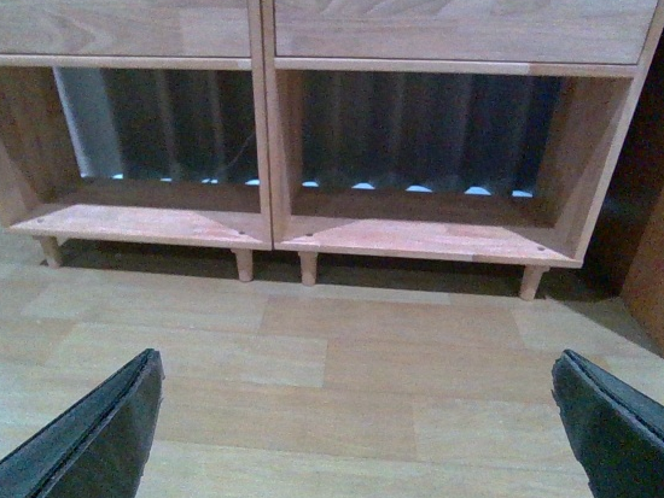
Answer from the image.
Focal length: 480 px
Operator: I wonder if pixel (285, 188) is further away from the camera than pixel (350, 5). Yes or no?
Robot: yes
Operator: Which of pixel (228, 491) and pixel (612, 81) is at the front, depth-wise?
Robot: pixel (228, 491)
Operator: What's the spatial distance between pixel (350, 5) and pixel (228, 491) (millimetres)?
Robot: ~722 mm
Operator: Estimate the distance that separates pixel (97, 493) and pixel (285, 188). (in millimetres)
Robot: ~891 mm
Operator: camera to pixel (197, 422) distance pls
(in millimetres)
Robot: ~718 mm
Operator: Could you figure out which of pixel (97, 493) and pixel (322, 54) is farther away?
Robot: pixel (322, 54)
